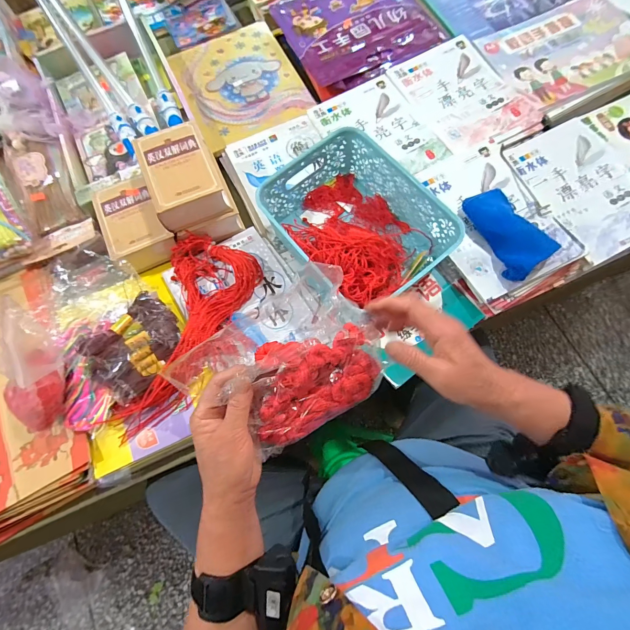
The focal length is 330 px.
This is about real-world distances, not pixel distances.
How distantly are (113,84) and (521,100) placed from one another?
810 millimetres

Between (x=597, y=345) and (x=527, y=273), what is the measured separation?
843 millimetres

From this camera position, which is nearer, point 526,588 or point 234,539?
point 526,588

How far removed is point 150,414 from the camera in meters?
0.50

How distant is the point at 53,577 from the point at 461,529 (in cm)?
123.6

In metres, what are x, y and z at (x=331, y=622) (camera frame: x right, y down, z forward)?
(0.011, 0.205, 0.216)

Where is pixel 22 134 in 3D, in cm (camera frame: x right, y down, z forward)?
(-57.2, -35.2, 63.6)

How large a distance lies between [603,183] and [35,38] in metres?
1.28

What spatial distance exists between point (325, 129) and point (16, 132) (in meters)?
0.60

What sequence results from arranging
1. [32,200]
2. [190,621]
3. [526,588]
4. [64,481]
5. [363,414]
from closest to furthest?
[526,588], [190,621], [64,481], [32,200], [363,414]

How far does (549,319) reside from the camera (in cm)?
110.4

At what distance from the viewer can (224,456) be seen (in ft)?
0.96

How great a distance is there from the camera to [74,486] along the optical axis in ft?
1.54

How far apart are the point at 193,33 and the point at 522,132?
2.434 feet

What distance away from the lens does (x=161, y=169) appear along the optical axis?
1.674 ft

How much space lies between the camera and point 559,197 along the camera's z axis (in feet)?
1.95

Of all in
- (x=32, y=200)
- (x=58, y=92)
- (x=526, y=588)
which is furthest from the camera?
(x=58, y=92)

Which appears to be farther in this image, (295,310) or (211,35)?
(211,35)

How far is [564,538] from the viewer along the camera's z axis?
221mm

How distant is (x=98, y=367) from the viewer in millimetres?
455

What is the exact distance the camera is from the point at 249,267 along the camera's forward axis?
539 millimetres

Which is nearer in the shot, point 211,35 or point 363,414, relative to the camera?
point 211,35

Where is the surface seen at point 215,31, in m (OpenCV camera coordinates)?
(-0.230, -0.647, 0.762)
